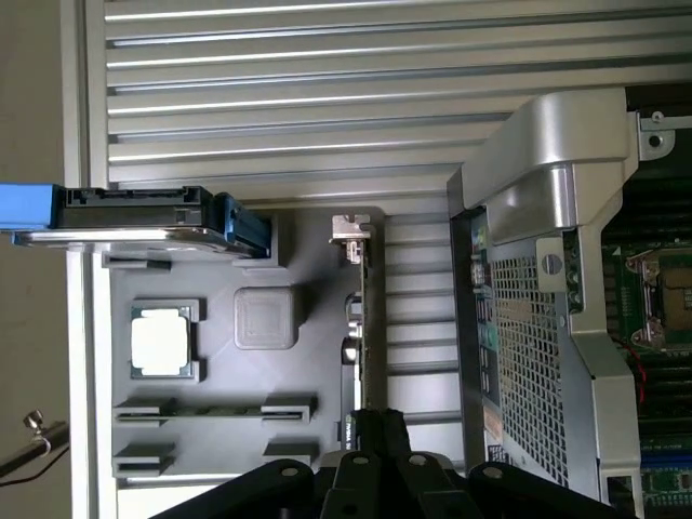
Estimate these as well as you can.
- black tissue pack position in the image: Not in view
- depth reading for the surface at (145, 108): 35.4 centimeters
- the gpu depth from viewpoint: 26.1 centimeters
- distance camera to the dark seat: Not in this picture
